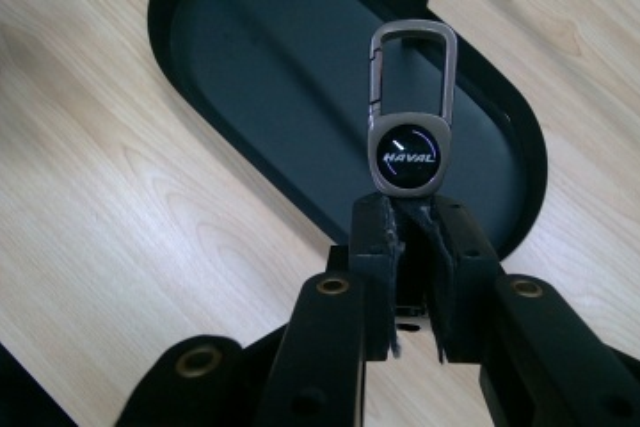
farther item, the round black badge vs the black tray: black tray
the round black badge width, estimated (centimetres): 1.6
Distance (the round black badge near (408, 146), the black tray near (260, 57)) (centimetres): 22.2
